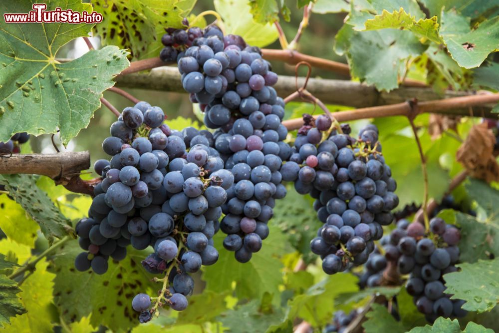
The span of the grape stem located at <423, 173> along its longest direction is 0.116 metres.
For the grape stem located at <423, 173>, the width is 0.005 metres.
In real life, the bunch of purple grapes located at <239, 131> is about 0.169 metres long.
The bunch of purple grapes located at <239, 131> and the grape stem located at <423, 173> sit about 0.228 metres from each other.
